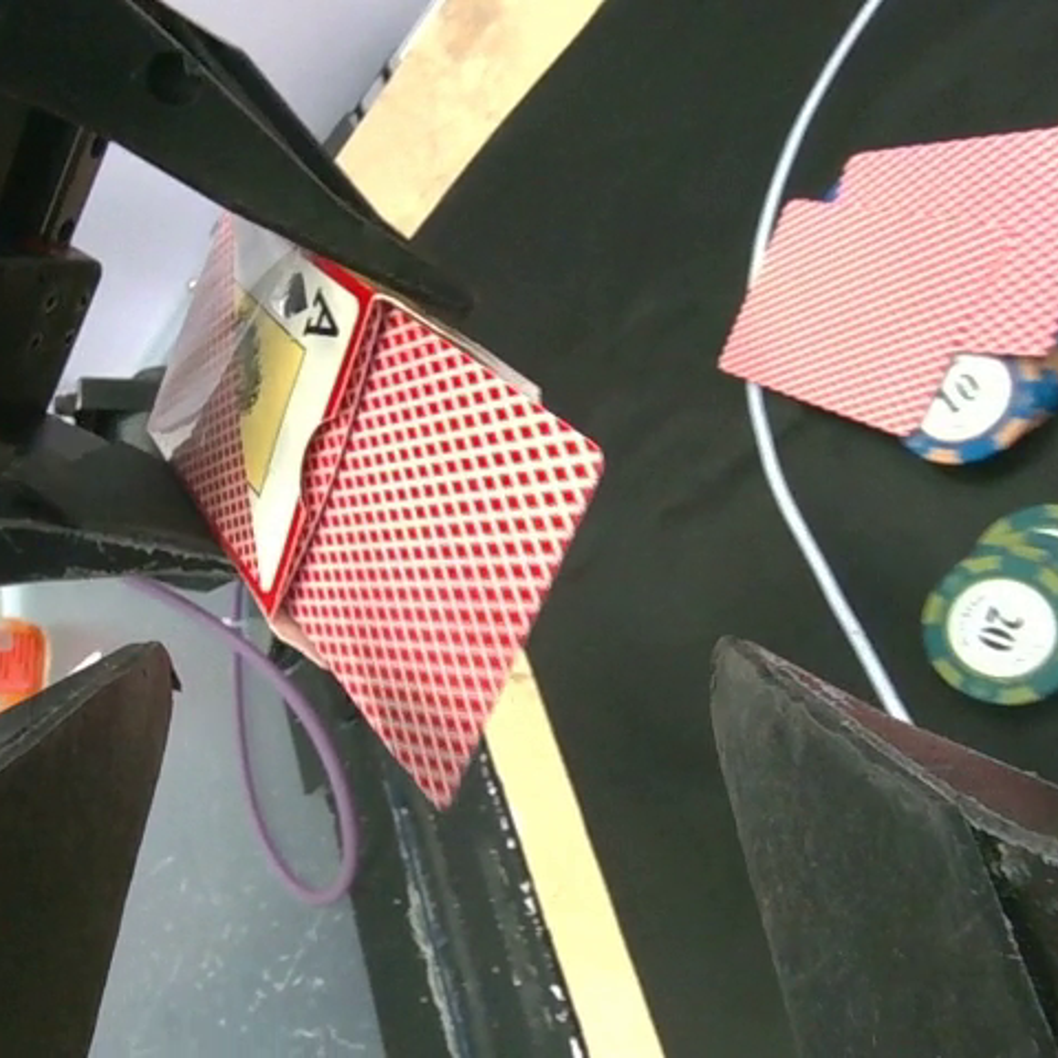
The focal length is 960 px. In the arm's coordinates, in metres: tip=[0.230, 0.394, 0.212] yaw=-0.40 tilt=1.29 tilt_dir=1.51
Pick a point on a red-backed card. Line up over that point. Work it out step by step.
Red-backed card: at (468, 474)
Where the gripper would land: (443, 713)
Offset right in the picture ≈ 0.013 m
Offset up in the picture ≈ 0.035 m
Picture right, in the arm's axes = (cos(yaw), sin(yaw)) = (cos(-0.40), sin(-0.40)) = (0.921, -0.389)
Picture up, in the arm's axes = (-sin(yaw), cos(yaw)) = (0.389, 0.921)
Move = offset right · picture right + offset up · picture up = 0.013 · (0.921, -0.389) + 0.035 · (0.389, 0.921) = (0.026, 0.027) m
New position = tip + move = (0.230, 0.394) + (0.026, 0.027) = (0.256, 0.421) m
Distance to move = √(0.026² + 0.027²) = 0.037 m
Lined up to begin with (within 0.02 m)? 0.037 ≥ 0.02, so no
